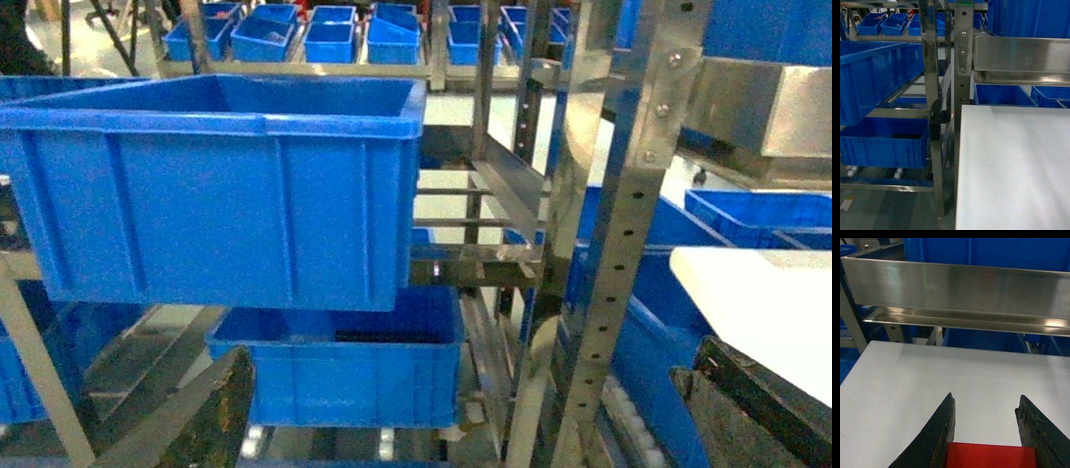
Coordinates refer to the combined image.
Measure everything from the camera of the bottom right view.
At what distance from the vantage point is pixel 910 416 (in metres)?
0.306

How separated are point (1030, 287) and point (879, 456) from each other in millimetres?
313

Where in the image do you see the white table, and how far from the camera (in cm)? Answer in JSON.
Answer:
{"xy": [956, 377], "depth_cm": 35.9}

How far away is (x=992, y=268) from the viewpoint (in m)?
0.256

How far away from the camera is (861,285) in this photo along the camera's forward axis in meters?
0.306

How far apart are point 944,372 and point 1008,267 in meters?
0.210

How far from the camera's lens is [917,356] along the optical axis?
402 millimetres

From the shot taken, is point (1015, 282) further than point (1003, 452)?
Yes

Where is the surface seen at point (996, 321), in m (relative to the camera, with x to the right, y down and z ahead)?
(0.072, -0.053, 0.325)

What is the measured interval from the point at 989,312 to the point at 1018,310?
0.044 m

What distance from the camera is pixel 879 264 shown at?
279 mm

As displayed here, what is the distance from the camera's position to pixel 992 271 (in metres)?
0.258

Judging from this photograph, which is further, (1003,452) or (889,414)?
(889,414)

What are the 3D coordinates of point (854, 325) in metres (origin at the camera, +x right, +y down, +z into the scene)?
(-0.249, -0.068, 0.499)

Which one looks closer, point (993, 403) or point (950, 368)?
point (993, 403)

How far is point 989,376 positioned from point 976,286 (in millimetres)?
165

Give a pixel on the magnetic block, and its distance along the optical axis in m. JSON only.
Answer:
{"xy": [991, 456], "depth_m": 0.066}

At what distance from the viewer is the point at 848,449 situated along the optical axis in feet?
0.898

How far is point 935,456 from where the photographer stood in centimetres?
6.1
